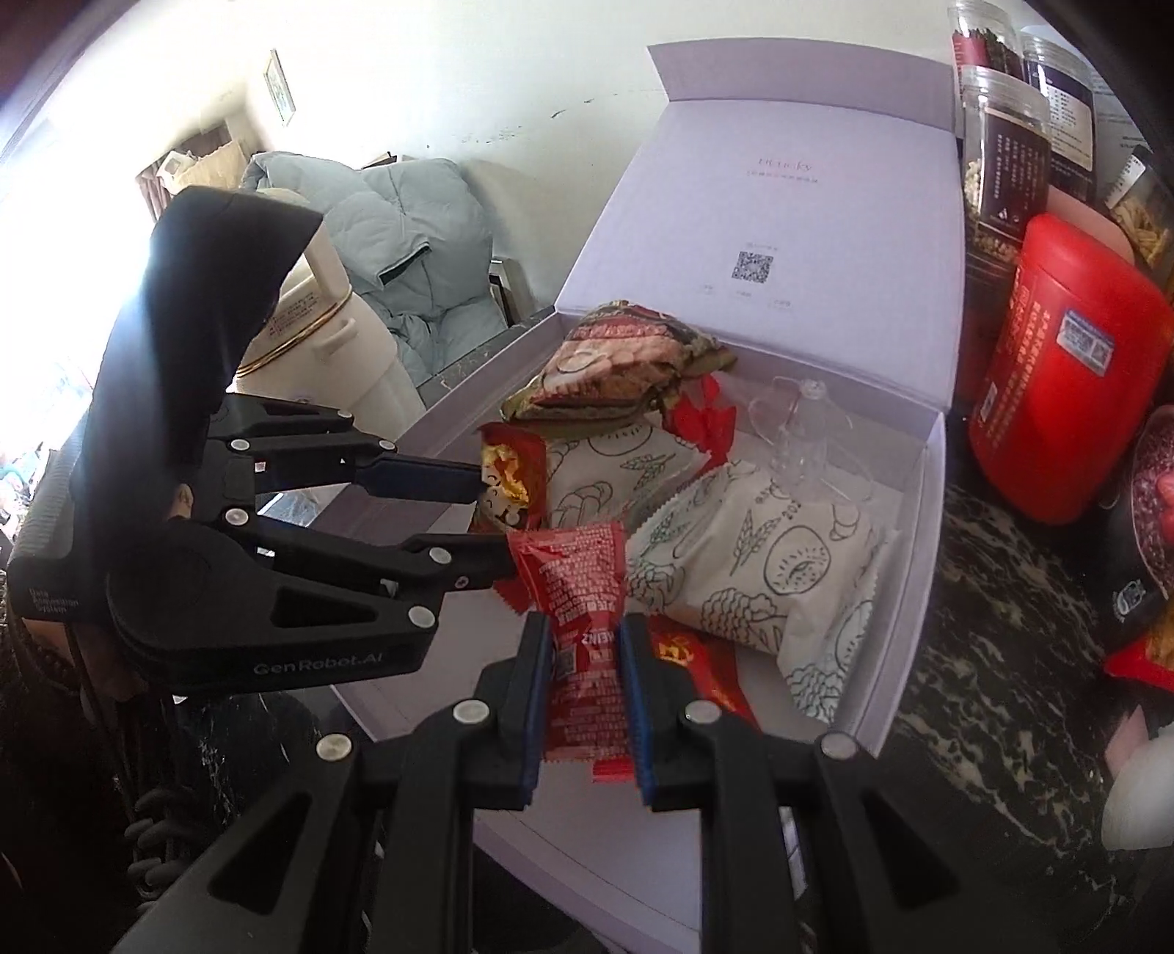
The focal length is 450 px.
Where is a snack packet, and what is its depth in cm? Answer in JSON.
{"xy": [621, 362], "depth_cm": 16.4}
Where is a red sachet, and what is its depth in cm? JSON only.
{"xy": [572, 571], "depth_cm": 13.6}
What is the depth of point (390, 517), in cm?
21.6
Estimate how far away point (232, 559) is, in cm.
8.3
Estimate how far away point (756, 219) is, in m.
0.200
